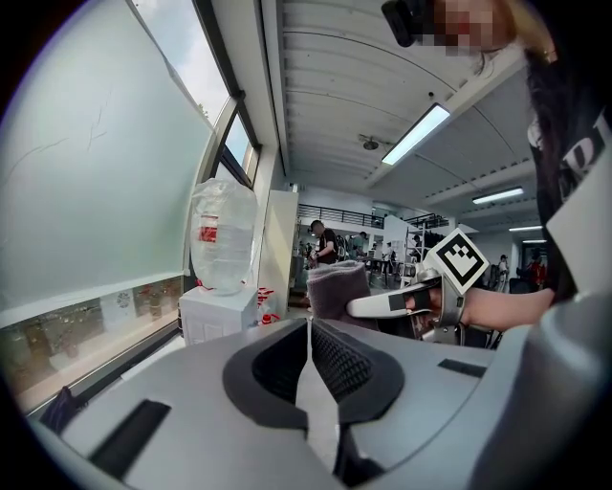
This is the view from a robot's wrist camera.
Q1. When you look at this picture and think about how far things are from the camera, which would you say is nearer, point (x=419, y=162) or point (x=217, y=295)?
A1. Point (x=217, y=295).

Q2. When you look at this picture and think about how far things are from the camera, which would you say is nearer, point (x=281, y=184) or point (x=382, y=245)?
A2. Point (x=281, y=184).

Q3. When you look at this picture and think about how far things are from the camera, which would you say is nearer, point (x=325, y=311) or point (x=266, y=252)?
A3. Point (x=325, y=311).

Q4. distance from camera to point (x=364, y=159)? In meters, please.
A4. 2.39 m.

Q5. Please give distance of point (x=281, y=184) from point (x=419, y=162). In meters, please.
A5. 2.67 m.

